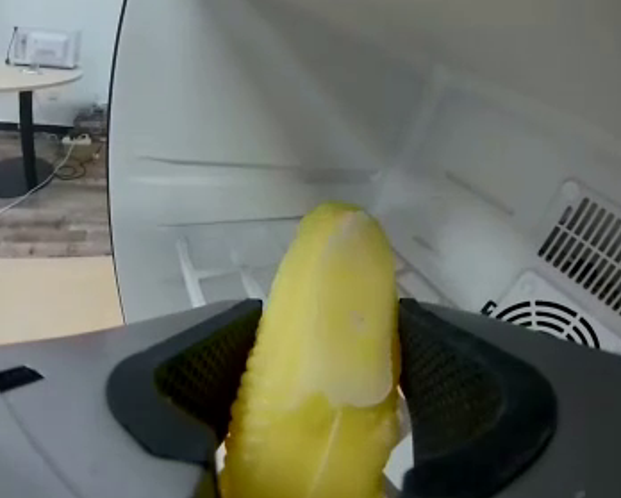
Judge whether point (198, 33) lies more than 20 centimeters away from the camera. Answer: no
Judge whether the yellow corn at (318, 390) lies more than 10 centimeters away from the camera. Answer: no
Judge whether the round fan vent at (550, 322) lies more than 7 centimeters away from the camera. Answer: yes
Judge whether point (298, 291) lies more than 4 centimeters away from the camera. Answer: yes
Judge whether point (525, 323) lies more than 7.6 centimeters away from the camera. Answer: yes
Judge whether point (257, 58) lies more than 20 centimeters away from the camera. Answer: no
